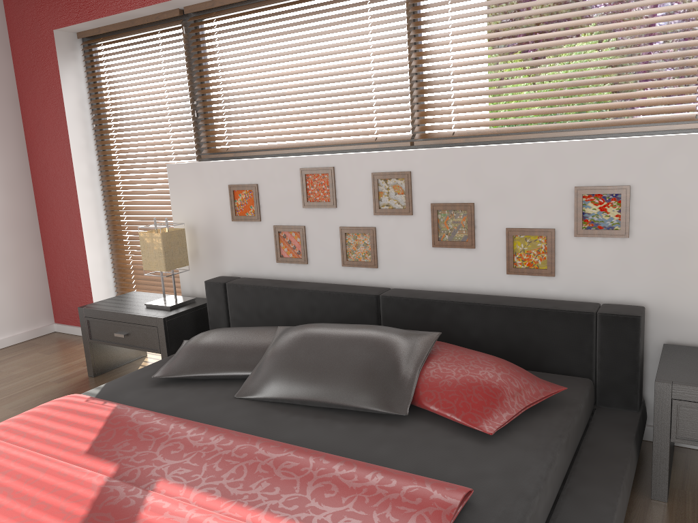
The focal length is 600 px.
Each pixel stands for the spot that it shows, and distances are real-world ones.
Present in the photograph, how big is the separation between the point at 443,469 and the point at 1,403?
2616 millimetres

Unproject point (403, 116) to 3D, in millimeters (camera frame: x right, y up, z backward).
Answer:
(272, 719, -2999)

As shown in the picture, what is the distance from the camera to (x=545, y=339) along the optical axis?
2379 mm

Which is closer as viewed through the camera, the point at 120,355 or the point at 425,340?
the point at 425,340

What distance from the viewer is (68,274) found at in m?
4.37

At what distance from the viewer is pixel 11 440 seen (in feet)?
6.65

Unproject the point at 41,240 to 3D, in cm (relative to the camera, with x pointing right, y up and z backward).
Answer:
(-227, 16, -446)

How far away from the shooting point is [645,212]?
228cm

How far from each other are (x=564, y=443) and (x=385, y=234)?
4.32 ft

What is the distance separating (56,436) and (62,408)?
0.77 feet

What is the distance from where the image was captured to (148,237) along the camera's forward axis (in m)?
3.27

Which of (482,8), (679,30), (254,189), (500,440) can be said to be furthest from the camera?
(254,189)

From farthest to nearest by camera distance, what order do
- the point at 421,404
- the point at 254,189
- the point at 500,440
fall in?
the point at 254,189 → the point at 421,404 → the point at 500,440

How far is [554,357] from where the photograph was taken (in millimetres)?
2375

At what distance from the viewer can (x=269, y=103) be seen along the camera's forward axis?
11.1ft

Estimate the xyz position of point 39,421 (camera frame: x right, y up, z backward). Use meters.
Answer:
(-1.11, -0.57, -2.17)

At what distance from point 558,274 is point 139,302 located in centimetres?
231

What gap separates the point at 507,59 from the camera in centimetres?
269

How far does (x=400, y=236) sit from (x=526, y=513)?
1.53 m

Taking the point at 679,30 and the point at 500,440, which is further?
the point at 679,30

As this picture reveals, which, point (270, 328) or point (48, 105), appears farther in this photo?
point (48, 105)

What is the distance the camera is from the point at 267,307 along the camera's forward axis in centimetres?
308

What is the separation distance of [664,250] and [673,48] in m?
0.80
